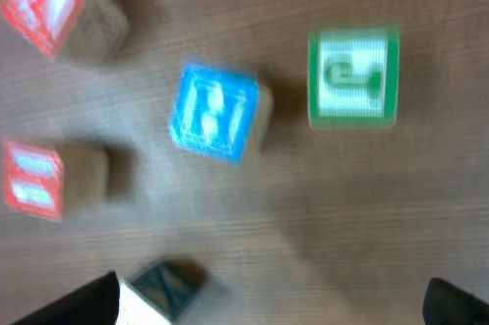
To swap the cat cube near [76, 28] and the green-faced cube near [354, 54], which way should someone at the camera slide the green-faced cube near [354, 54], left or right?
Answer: left
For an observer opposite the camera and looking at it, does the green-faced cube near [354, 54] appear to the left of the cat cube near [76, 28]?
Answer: yes
